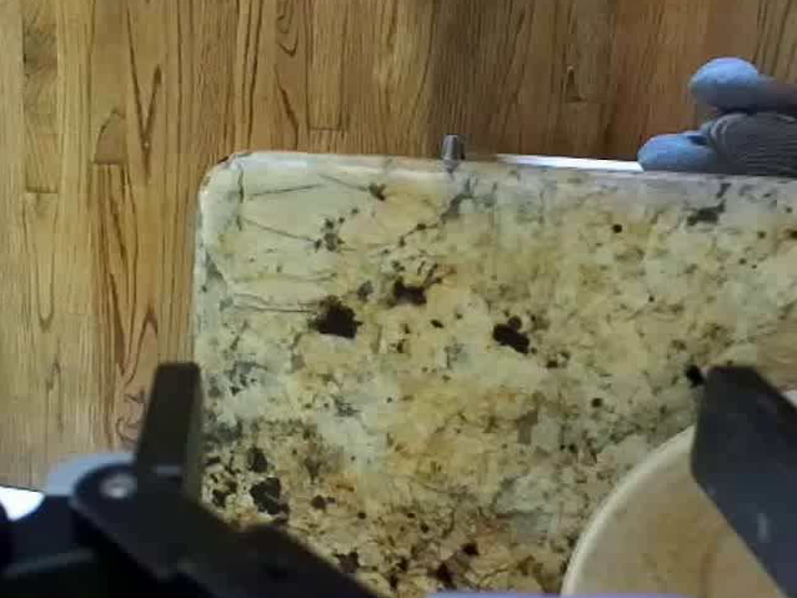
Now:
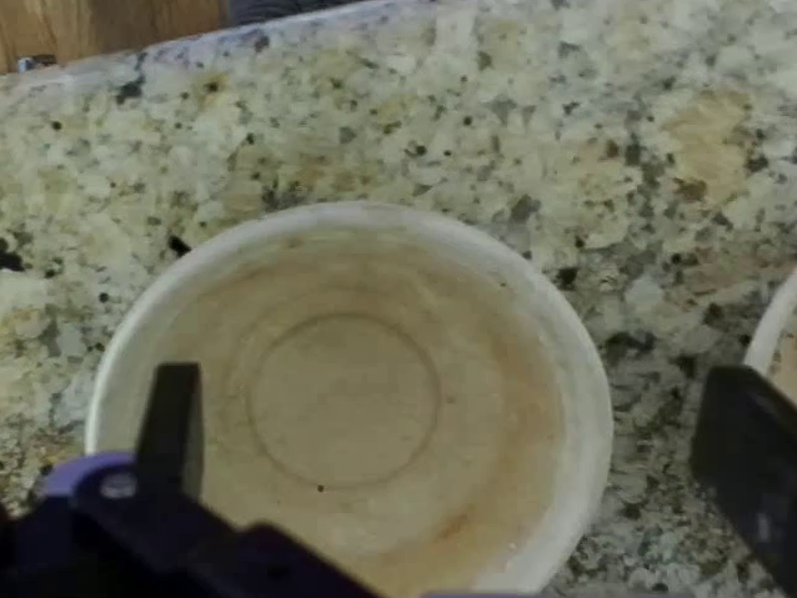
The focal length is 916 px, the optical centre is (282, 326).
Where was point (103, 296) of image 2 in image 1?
[596, 401]
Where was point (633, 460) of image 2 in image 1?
out of view
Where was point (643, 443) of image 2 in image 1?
out of view
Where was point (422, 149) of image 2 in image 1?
out of view
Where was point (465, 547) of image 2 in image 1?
out of view
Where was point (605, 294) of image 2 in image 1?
out of view
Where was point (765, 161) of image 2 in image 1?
out of view
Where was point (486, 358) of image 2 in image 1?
out of view
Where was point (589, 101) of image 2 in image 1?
out of view
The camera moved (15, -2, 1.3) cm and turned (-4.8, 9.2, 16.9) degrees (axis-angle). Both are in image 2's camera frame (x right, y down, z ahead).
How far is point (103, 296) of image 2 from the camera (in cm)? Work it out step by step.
In image 1: (596, 401)
Lens distortion: small
Corrected for the turn = (596, 401) rotated by (4.8, -9.2, -16.9) degrees = (438, 254)
Shift in x = 438 - 103 = 335 px
Pixels from centre = 438 - 282 = 156 px
Depth = (focal length * move right - pixels from centre * move ahead) / shift = (916 * 15 - 156 * 1.3) / 335 = (13740 - 202.8) / 335 = 13537.2 / 335 = 40.4 cm
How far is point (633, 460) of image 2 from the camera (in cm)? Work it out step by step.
In image 1: out of view, so can't triangulate
Estimated depth: about 42.8 cm
